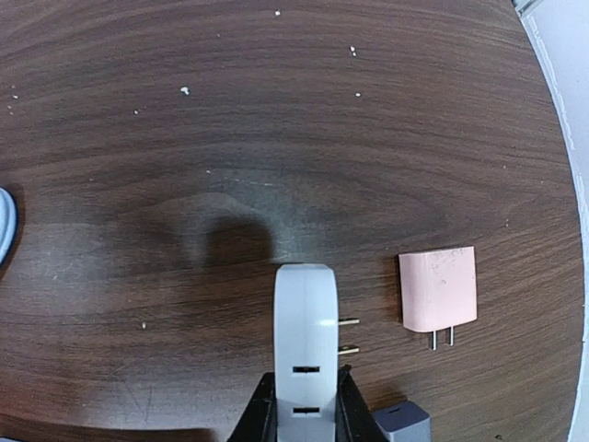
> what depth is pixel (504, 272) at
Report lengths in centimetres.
Maybe 18.7 cm.
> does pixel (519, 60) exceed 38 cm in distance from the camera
No
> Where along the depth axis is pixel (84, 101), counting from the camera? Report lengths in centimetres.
Estimated at 15.6 cm.
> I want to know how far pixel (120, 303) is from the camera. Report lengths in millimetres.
Depth: 147 mm.
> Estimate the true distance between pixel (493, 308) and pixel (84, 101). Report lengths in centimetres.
Approximately 30.6 cm.
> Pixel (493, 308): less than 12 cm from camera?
No
